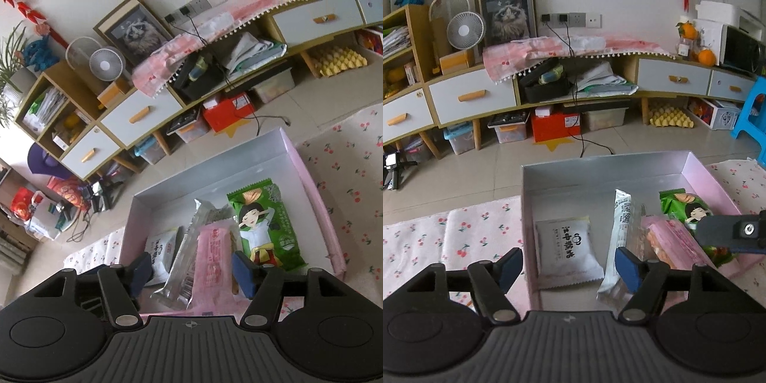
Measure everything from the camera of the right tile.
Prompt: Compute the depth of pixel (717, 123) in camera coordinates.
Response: approximately 109.4 cm

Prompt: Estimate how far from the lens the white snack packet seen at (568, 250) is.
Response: approximately 20.8 cm

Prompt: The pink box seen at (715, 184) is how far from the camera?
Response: approximately 25.2 cm

